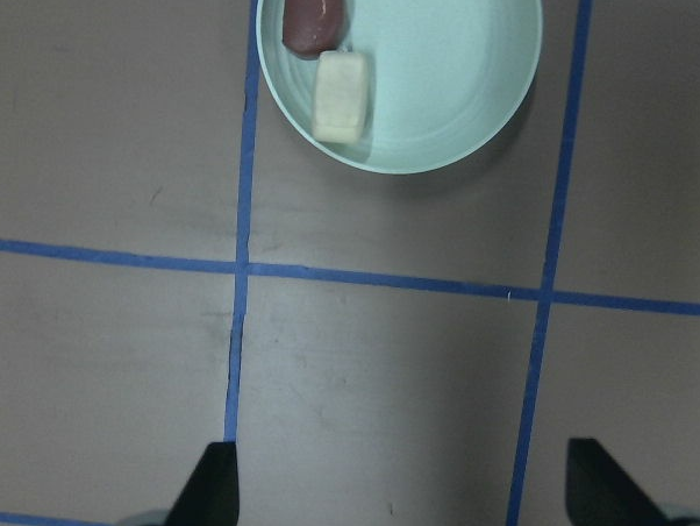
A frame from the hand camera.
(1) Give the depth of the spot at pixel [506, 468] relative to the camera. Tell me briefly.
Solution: The spot at pixel [506, 468] sits about 44.7 centimeters away.
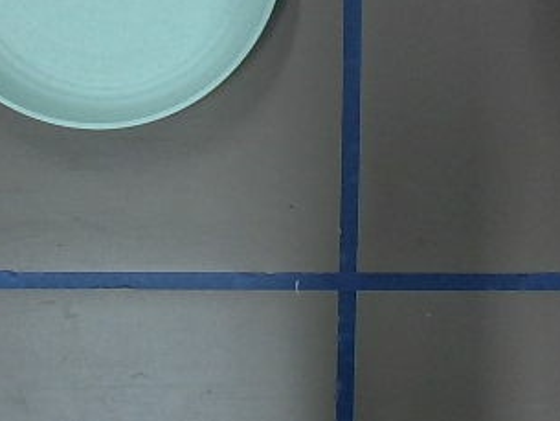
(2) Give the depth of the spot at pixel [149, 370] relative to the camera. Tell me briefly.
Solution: The spot at pixel [149, 370] sits about 48.3 centimeters away.
